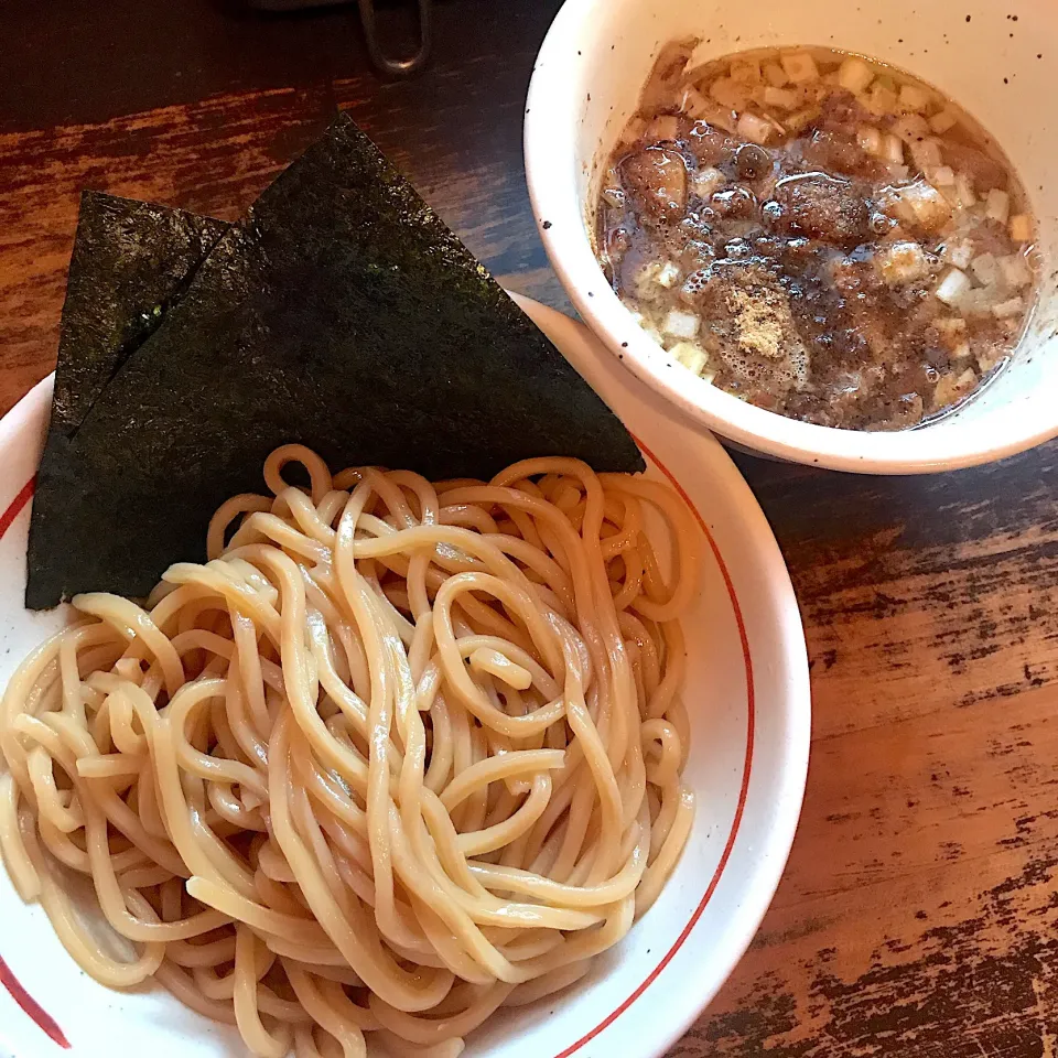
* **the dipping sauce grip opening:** 11.8cm.
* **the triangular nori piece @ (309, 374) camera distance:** 37.8cm.
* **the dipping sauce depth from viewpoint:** 39.7cm.
